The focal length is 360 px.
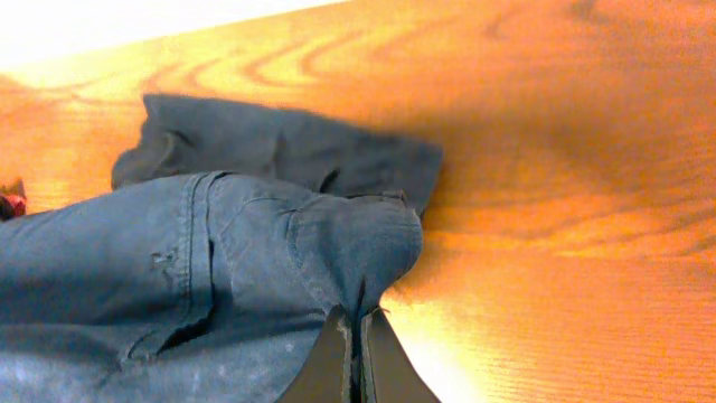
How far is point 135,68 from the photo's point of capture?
61.6cm

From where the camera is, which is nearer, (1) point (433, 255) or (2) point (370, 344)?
(2) point (370, 344)

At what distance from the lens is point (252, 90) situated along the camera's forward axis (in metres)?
0.515

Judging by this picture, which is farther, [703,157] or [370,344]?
[703,157]

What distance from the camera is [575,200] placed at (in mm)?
343

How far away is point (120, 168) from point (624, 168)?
0.648 m

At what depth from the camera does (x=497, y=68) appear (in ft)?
1.327

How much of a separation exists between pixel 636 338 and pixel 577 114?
212mm

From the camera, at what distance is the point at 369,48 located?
1.536 ft

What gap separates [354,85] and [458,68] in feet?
0.419

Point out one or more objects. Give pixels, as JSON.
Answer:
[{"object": "garment", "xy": [225, 281]}]

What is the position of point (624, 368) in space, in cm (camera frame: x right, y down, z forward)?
(22.4, 14.0, 29.8)

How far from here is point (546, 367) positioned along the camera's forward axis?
315mm

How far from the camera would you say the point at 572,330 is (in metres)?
0.317

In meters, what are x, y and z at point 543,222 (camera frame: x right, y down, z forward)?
(0.181, 0.022, 0.348)

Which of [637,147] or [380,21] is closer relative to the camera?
[637,147]

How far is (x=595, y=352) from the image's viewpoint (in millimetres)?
307

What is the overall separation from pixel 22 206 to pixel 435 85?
2.304 feet
